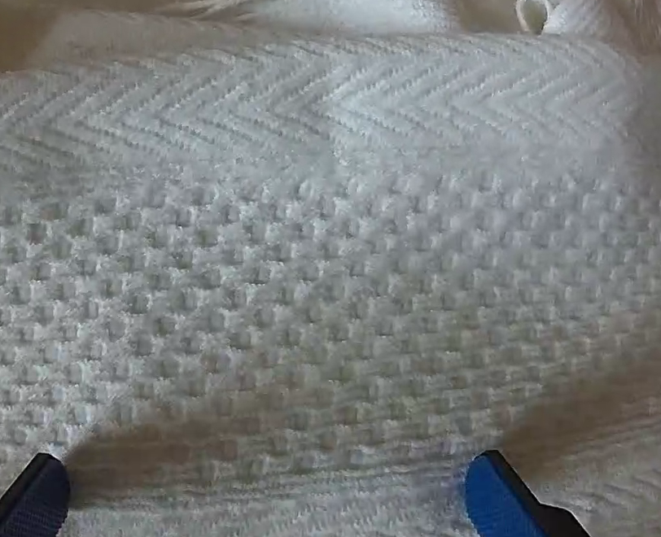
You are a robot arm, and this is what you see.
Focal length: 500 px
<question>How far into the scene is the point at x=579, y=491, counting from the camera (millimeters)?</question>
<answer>116 millimeters</answer>
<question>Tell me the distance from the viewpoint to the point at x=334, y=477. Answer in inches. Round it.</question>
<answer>4 inches</answer>
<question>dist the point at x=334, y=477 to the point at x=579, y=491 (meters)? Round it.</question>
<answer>0.07 meters</answer>
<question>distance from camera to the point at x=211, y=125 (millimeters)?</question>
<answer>104 millimeters</answer>
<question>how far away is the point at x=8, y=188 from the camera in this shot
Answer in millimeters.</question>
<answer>93 millimeters</answer>
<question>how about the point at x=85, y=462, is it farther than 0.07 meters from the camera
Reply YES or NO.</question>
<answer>YES</answer>
